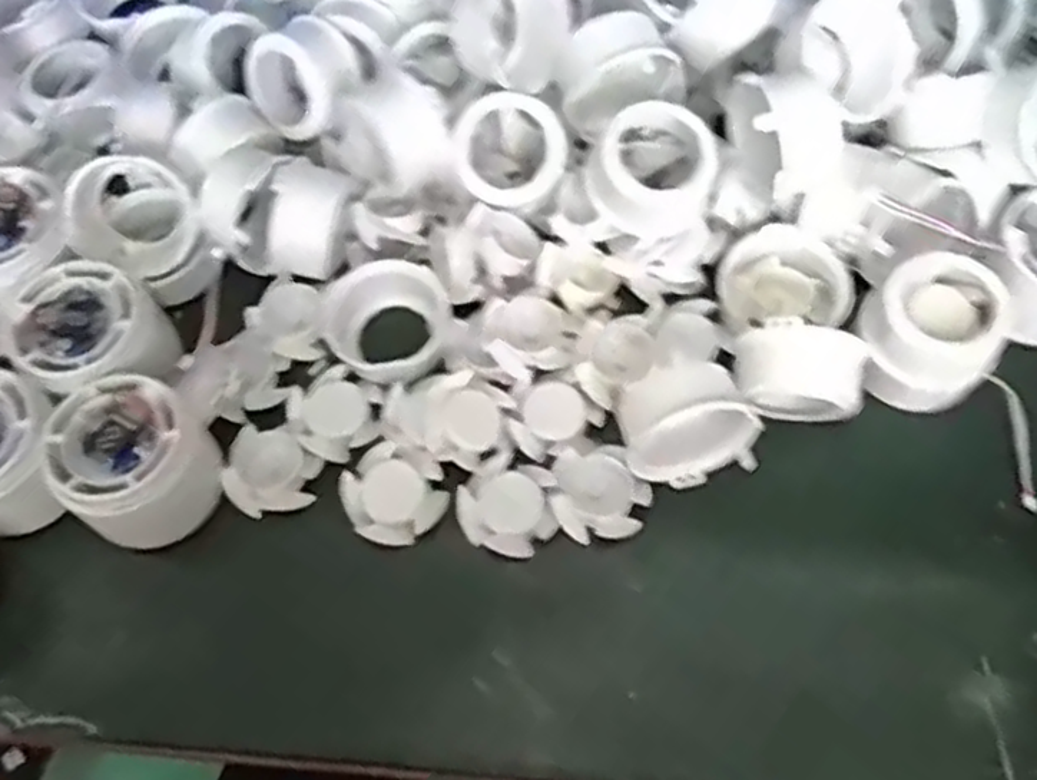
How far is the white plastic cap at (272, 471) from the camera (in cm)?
40.1
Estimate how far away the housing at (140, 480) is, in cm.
38.4
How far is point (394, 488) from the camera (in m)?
0.387
